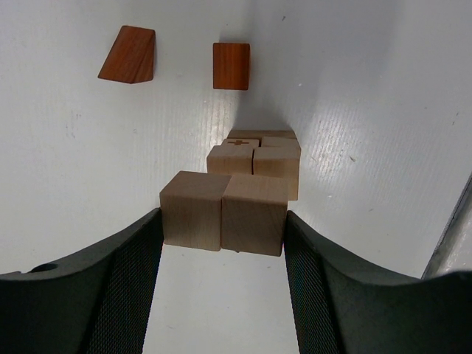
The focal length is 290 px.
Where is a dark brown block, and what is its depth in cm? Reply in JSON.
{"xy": [231, 57], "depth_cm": 23.1}
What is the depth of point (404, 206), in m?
0.282
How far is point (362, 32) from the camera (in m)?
0.230
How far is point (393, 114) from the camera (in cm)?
25.1
